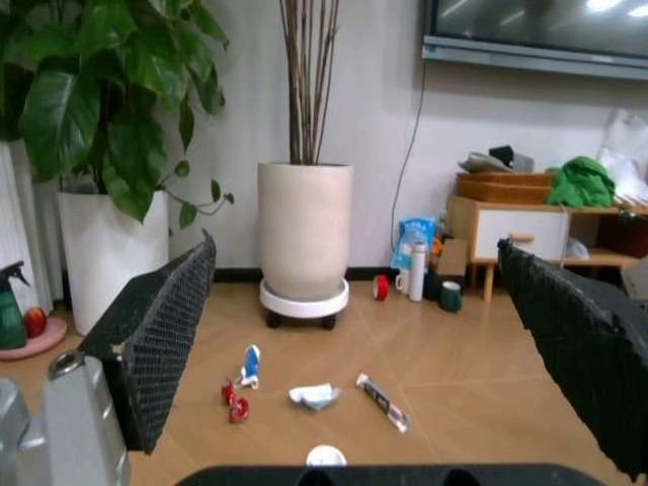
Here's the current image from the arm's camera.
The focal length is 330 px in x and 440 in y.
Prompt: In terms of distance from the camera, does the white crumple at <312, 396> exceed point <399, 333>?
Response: no

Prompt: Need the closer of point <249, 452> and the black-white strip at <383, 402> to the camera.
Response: Point <249, 452>, I think.

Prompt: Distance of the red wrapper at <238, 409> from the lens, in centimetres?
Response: About 89.1 centimetres.

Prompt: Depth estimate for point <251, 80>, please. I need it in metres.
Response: Its depth is about 1.635 metres.

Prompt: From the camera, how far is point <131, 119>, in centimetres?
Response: Approximately 109.4 centimetres.

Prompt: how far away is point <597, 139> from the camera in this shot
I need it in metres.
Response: It's 1.939 metres away.

